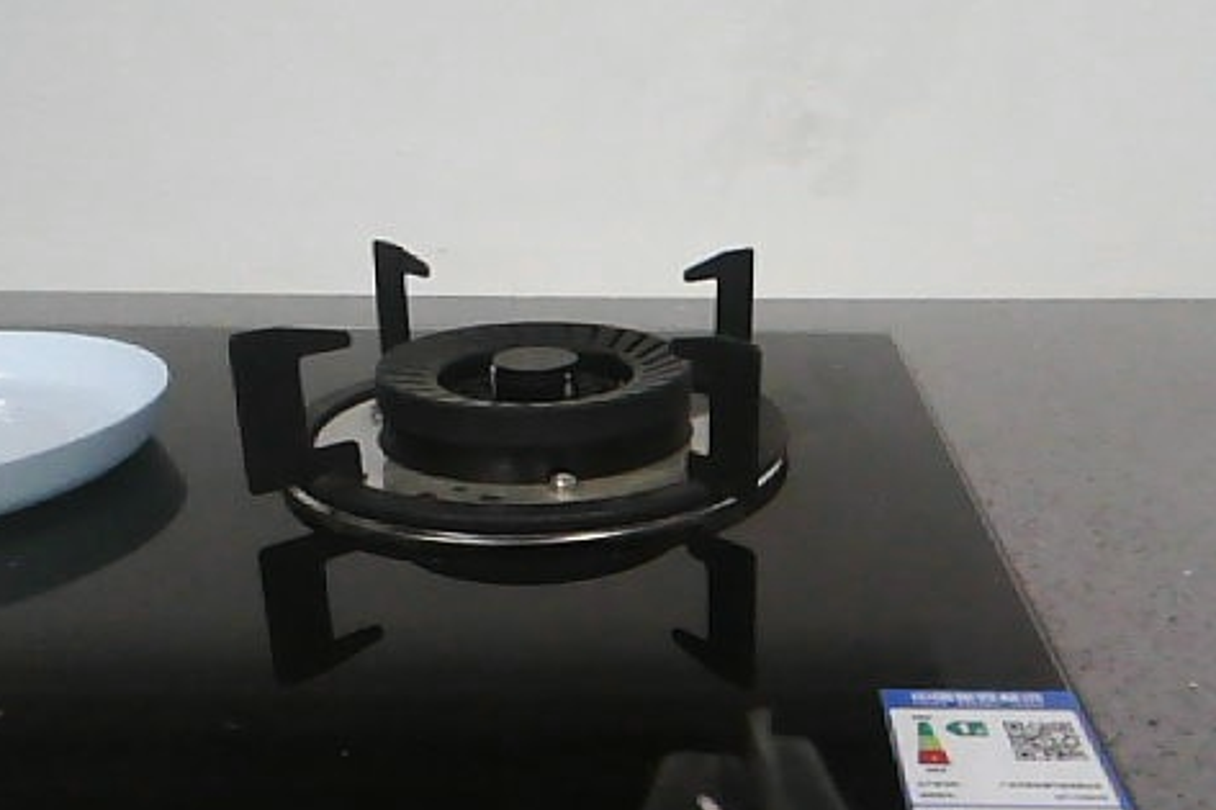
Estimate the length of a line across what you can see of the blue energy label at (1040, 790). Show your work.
Actual span ≈ 4.7 cm
Edges: (901, 790), (1127, 790)
Span in the image = 1127 - 901 = 226 px
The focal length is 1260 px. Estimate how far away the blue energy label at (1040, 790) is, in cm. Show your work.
Distance = focal length * actual span / span in the image = 1260 * 4.7 / 226 = 26.2 cm
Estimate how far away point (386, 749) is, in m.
0.278
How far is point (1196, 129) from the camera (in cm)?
68.7
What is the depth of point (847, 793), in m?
0.263
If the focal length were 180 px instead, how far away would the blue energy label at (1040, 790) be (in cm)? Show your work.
Distance = focal length * actual span / span in the image = 180 * 4.7 / 226 = 3.7 cm
